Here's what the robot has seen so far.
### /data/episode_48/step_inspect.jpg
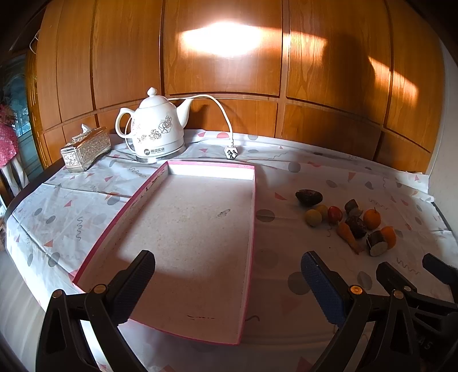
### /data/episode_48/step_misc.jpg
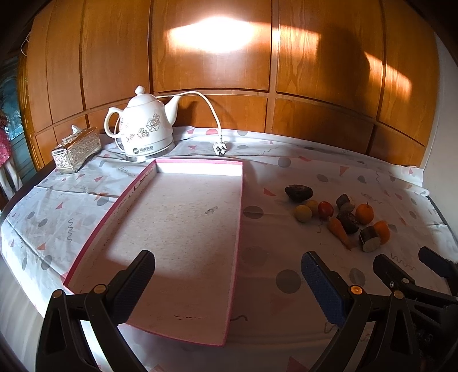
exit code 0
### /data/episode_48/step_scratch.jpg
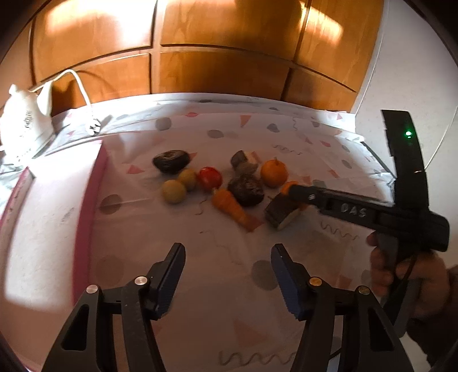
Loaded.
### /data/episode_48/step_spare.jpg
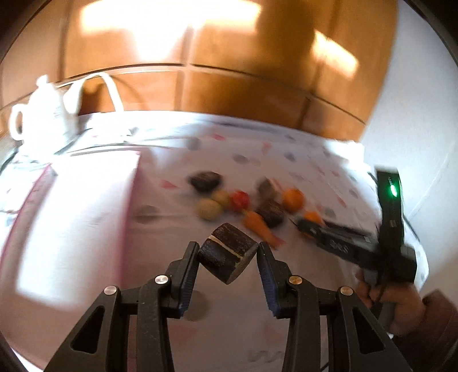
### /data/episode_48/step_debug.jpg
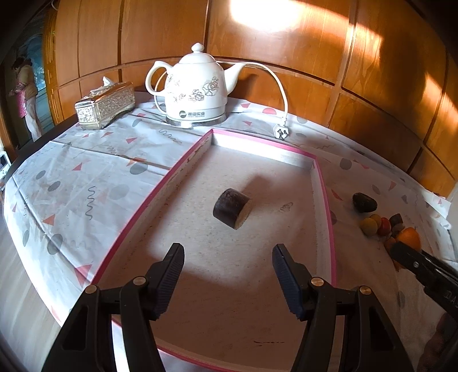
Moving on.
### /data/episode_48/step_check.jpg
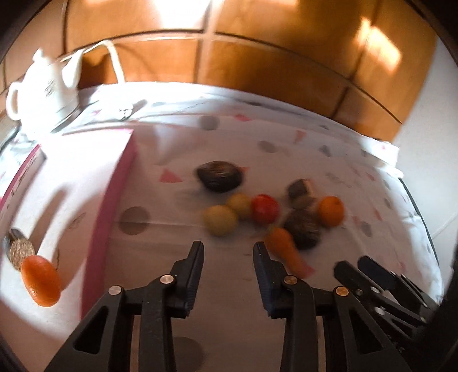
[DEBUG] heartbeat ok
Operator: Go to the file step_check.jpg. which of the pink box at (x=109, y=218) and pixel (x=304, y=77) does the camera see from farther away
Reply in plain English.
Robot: Pixel (x=304, y=77) lies farther out.
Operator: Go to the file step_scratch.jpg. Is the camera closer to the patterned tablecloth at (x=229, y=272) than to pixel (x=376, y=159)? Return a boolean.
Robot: True
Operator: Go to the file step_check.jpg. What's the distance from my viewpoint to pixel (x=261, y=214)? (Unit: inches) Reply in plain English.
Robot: 6.4 in or so.
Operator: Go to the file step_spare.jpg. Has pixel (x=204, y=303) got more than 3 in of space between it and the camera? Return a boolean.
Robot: True
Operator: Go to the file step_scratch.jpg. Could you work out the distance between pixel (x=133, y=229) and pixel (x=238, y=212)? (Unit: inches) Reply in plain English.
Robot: Roughly 4.5 in in a straight line.
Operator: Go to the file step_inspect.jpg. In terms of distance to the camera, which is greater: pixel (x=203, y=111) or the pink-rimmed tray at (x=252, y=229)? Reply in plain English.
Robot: The farther one is pixel (x=203, y=111).
